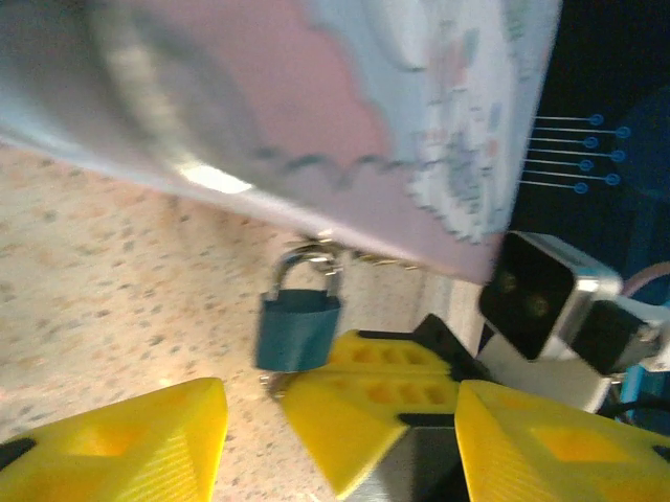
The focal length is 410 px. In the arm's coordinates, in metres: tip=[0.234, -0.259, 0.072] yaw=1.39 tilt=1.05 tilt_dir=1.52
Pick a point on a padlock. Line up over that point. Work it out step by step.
Padlock: at (298, 319)
Spot straight below the gripper: (162, 326)
Gap right in the image ≈ 0.017 m
Gap up in the image ≈ 0.005 m
Image right, in the arm's axes = (cos(yaw), sin(yaw)) = (cos(1.39), sin(1.39)) = (0.180, 0.984)
Image up, in the arm's axes = (-sin(yaw), cos(yaw)) = (-0.984, 0.180)
Move = gap right × image right + gap up × image up = 0.017 × (0.180, 0.984) + 0.005 × (-0.984, 0.180) = (-0.002, 0.018) m
New position = tip + move = (0.234, -0.259) + (-0.002, 0.018) = (0.232, -0.241) m
Distance to move = √((-0.002)² + 0.018²) = 0.018 m
Lined up to begin with (within 0.02 m)? 0.018 < 0.02, so yes
